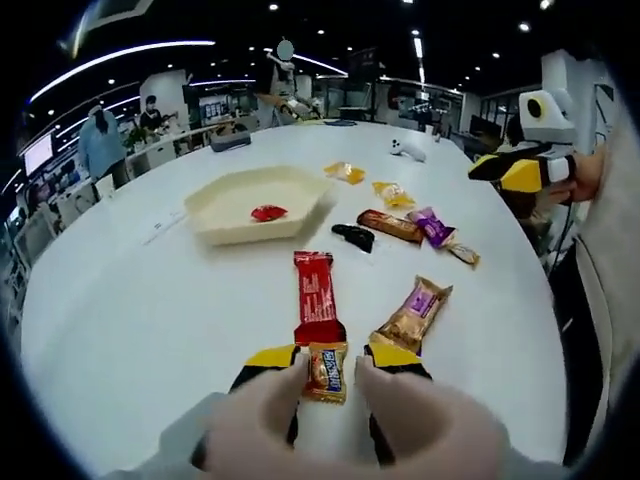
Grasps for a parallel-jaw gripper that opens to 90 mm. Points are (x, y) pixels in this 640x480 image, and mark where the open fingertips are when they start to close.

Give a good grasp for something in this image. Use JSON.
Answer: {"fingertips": [[394, 239], [402, 211]]}

